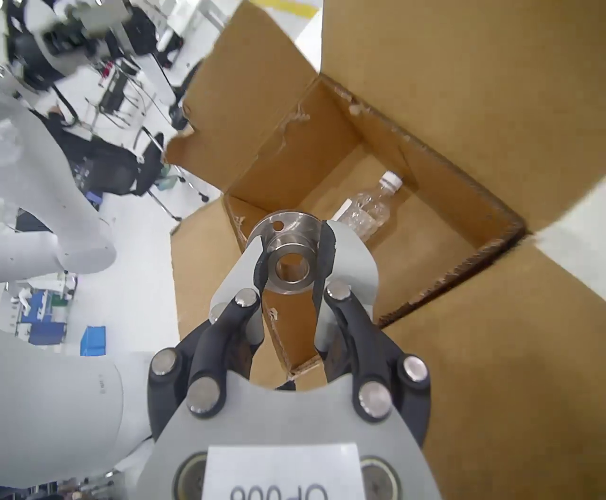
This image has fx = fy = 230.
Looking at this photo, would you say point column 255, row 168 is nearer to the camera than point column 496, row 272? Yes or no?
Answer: No
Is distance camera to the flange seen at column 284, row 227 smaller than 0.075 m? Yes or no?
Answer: No
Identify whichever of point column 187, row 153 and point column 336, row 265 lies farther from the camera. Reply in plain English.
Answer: Probably point column 187, row 153.
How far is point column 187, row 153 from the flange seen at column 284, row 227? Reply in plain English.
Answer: About 0.267 m.
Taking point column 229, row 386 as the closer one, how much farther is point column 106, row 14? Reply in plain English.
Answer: About 0.127 m further away.
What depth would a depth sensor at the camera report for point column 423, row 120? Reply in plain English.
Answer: Looks like 0.179 m.
